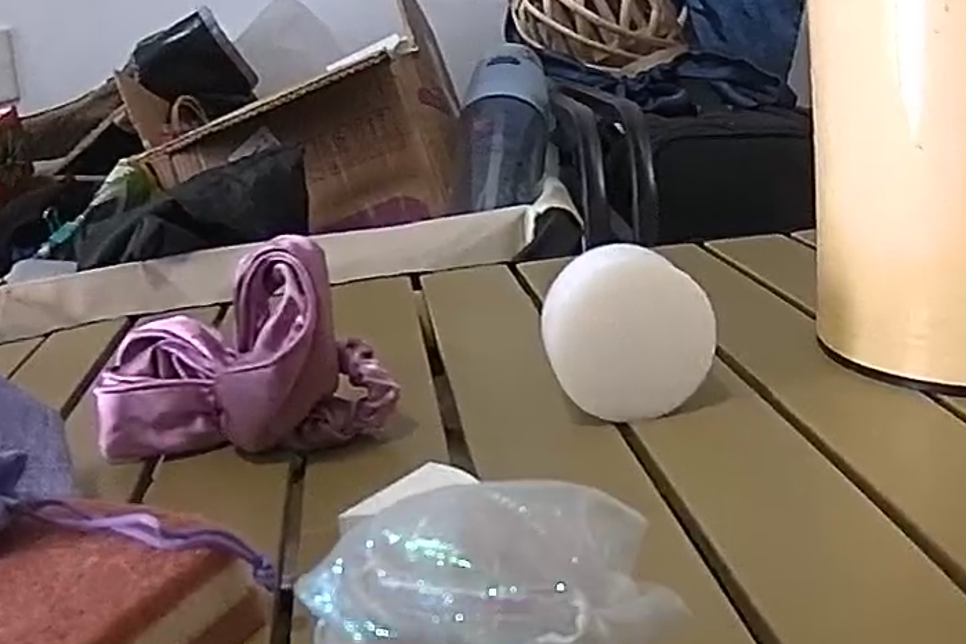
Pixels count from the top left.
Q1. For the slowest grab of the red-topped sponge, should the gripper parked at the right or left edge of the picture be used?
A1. Right

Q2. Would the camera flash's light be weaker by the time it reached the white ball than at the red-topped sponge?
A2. Yes

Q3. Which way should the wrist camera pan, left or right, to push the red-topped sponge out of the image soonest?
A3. Right

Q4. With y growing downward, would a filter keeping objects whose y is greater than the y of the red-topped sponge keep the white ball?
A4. No

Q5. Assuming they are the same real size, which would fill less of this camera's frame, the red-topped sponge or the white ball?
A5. The white ball

